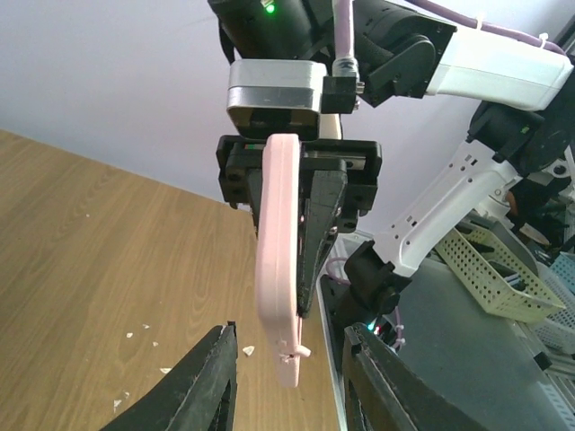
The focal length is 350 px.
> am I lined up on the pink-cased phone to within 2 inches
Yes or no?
yes
